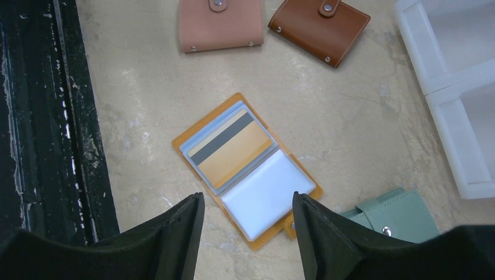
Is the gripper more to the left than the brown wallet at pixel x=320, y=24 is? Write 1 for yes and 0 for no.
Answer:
1
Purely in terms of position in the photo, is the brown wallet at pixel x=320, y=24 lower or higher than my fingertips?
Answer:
In the photo, the brown wallet at pixel x=320, y=24 appears higher than the fingertips.
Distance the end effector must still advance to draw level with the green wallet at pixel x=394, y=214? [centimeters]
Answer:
Approximately 5.9 centimeters.
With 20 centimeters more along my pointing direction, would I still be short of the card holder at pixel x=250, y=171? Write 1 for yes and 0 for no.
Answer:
0
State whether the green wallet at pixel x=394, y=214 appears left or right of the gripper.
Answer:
My answer: right.
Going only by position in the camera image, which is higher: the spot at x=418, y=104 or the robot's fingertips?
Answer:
In the camera image, the spot at x=418, y=104 appears higher than the robot's fingertips.
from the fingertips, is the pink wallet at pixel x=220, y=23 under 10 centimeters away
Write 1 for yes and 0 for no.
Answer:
0
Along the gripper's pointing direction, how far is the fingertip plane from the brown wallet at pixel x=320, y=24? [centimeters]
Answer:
Something like 24.9 centimeters.
